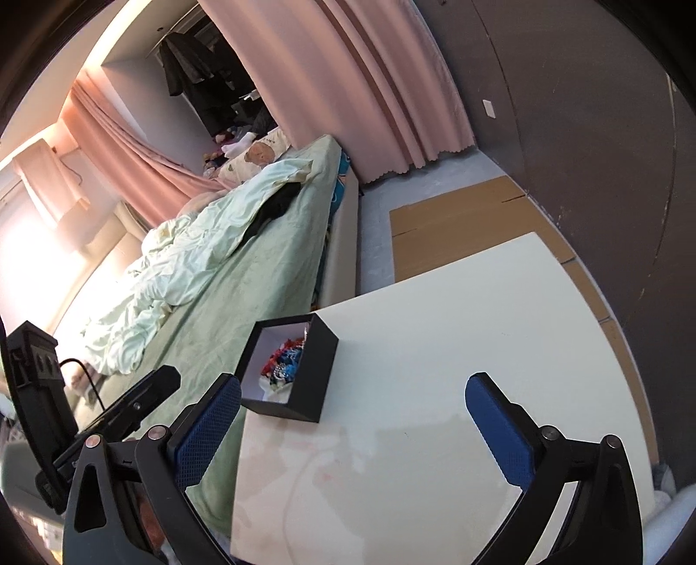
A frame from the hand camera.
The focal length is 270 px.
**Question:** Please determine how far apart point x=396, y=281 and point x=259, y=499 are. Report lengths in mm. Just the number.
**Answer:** 877

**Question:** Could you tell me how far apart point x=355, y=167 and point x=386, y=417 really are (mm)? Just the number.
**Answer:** 1587

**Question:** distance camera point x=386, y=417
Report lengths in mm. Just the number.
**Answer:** 250

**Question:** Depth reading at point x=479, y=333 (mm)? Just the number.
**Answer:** 256

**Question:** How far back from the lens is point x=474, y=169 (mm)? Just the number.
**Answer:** 1268

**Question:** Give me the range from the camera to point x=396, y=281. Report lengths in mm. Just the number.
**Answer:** 1011

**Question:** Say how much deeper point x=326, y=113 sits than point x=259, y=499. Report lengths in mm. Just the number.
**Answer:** 1045

